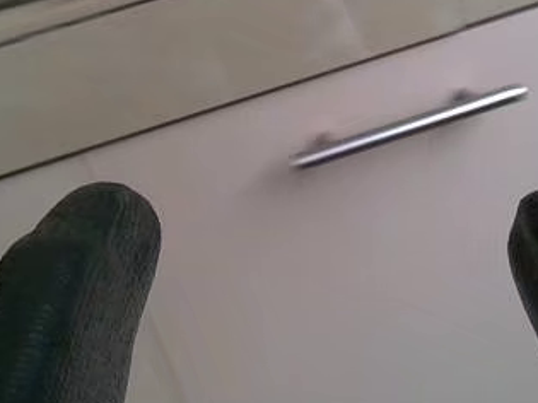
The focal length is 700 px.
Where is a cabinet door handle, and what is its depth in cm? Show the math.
Location: (468, 105)
Opposite edges: (293, 160), (522, 86)
Apparent size = sqrt((522 - 293)^2 + (160 - 86)^2) = 241 px
Real size ≈ 14.8 cm
Depth = focal length * real size / apparent size = 700 * 14.8 / 241 = 43.0 cm
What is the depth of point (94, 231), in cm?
8.4
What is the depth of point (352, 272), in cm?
47.6
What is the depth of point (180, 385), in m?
0.48
